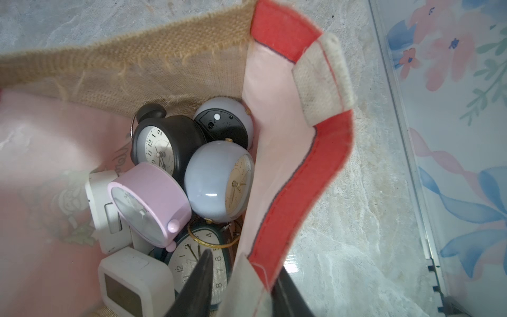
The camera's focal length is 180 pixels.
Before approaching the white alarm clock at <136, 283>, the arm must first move 0.106 m left and 0.090 m down.
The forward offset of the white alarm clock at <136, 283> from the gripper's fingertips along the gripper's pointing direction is 0.040 m.
